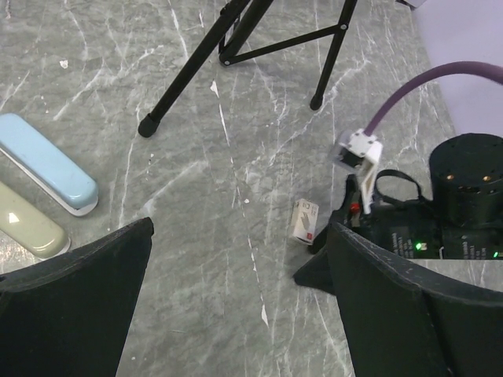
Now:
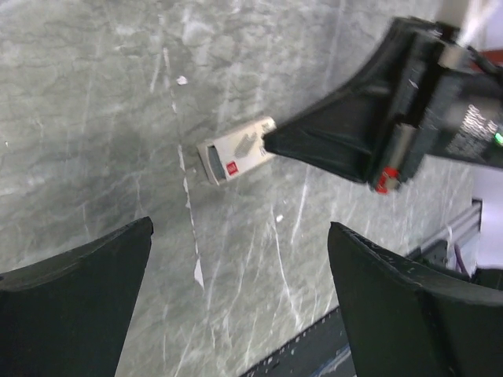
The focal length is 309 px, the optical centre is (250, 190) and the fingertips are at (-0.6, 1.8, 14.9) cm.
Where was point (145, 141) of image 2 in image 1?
[230, 233]
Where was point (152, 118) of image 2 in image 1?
[233, 220]
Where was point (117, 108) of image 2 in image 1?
[216, 216]
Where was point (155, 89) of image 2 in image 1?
[234, 206]
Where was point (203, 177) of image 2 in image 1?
[262, 252]
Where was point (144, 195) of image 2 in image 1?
[230, 262]
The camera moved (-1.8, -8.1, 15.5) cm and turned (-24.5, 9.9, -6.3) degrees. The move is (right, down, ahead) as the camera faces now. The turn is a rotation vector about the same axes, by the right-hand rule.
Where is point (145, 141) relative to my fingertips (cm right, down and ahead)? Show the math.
Match in image 1: (230, 233)
Lens distortion: small
Corrected for the turn = (230, 233) rotated by (24.5, -9.9, 6.3) degrees = (175, 91)
Parallax in y = 91 − 141 = -50 px
Pixels from centre = 91 − 190 = -99 px
Depth = (focal length × move down − pixels from centre × move ahead) / parallax = (309 × (-8.1) − (-99) × 15.5) / (-50) = (-2502.9 − (-1534.5)) / (-50) = -968.4 / (-50) = 19.4 cm
Right of the camera = (x − centre x) × depth / focal length = (145 − 250) × 19.4 / 309 = -6.6 cm
Down from the camera = (y − centre y) × depth / focal length = (141 − 190) × 19.4 / 309 = -3.1 cm
From the fingertips = (right, down, depth) − fingertips = (-6.6, -3.1, 19.4) − (-0.6, 1.8, 14.9) = (-6.0, -4.9, 4.5) cm
If I closed now, would that point be between the fingertips? no
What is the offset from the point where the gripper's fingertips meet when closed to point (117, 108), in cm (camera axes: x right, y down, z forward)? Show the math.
Match in image 1: (216, 216)
Lens distortion: small
Corrected for the turn = (216, 216) rotated by (24.5, -9.9, 6.3) degrees = (161, 70)
Parallax in x = 161 − 117 = 44 px
Pixels from centre = 161 − 250 = -89 px
Depth = (focal length × move right − pixels from centre × move ahead) / parallax = (309 × (-1.8) − (-89) × 15.5) / 44 = (-556.2 − (-1379.5)) / 44 = 823.3 / 44 = 18.7 cm
Right of the camera = (x − centre x) × depth / focal length = (117 − 250) × 18.7 / 309 = -8.0 cm
Down from the camera = (y − centre y) × depth / focal length = (108 − 190) × 18.7 / 309 = -5.0 cm
From the fingertips = (right, down, depth) − fingertips = (-8.0, -5.0, 18.7) − (-0.6, 1.8, 14.9) = (-7.4, -6.8, 3.8) cm
If I closed now, would that point be between the fingertips? no
